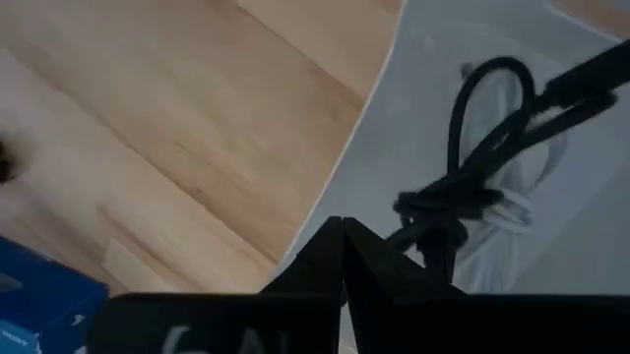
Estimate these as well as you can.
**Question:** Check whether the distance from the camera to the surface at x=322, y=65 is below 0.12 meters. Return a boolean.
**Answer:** False

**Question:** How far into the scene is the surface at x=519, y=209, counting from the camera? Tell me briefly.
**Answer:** That's 0.18 meters.

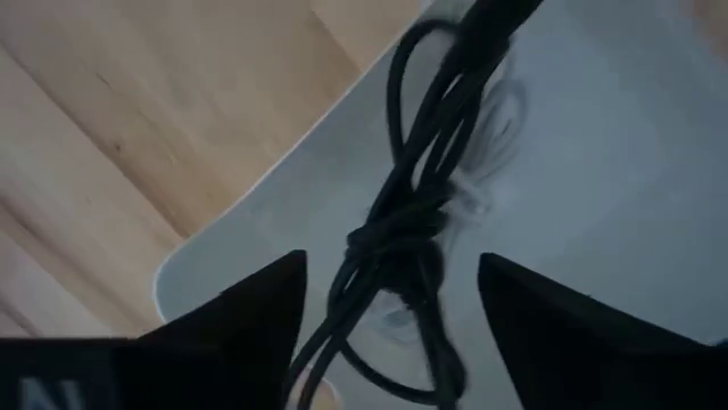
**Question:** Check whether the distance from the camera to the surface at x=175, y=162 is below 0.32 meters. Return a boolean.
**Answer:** True

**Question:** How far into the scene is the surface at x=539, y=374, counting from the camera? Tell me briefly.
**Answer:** That's 0.08 meters.

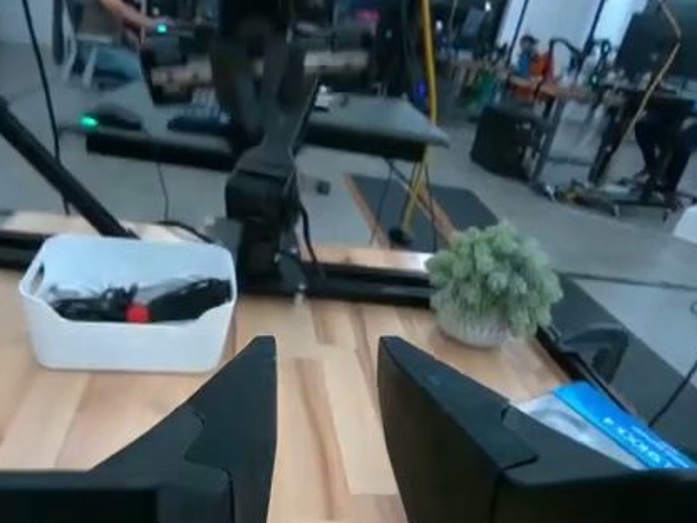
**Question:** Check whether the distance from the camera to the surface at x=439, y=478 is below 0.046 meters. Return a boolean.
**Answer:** False

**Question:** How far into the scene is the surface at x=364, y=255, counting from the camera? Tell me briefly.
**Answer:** That's 0.86 meters.

